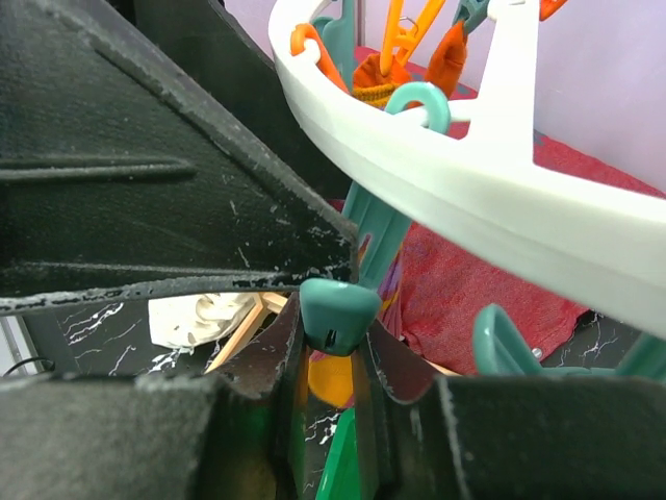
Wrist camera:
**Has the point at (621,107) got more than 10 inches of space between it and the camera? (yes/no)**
yes

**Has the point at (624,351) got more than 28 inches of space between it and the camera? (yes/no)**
no

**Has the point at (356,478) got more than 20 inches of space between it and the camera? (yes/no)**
no

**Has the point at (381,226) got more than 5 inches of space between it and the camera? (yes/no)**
no

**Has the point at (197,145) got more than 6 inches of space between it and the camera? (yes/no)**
no

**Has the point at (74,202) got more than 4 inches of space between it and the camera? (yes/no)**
no

